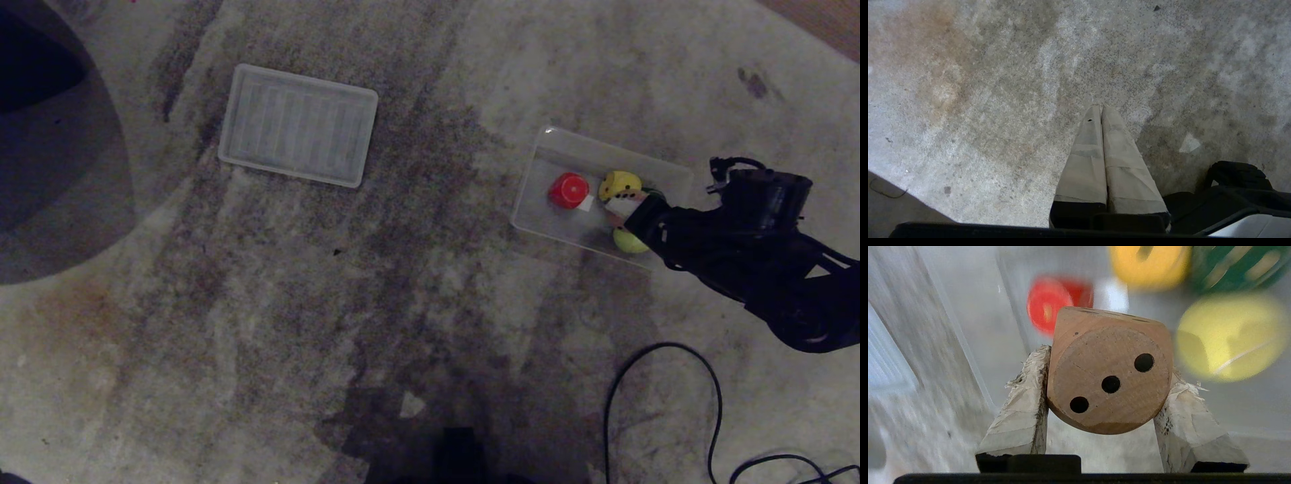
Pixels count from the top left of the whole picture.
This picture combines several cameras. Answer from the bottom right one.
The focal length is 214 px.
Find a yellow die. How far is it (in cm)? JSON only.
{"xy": [1149, 262], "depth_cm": 13.6}
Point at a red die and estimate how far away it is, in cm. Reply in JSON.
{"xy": [1053, 302], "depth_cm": 17.9}
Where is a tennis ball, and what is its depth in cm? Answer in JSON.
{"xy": [1231, 335], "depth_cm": 12.7}
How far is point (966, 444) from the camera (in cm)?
45.6
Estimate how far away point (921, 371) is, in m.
0.406
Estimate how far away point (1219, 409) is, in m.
0.208
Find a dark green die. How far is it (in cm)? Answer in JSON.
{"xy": [1231, 265], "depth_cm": 11.9}
